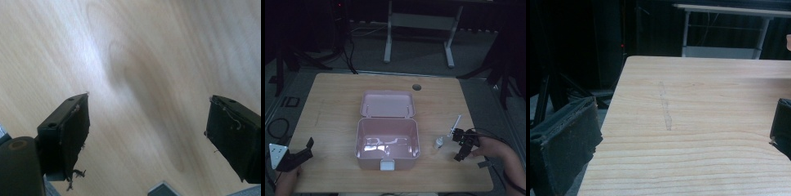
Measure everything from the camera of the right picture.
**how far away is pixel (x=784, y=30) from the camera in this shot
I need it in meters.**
1.294 m

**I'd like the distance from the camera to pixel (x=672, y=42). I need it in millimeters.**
1275 mm

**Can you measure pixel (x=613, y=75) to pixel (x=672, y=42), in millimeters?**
509 mm

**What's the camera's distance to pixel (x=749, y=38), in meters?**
1.286 m

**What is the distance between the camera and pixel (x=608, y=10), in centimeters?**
115.5 cm

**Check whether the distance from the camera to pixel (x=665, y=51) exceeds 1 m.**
yep

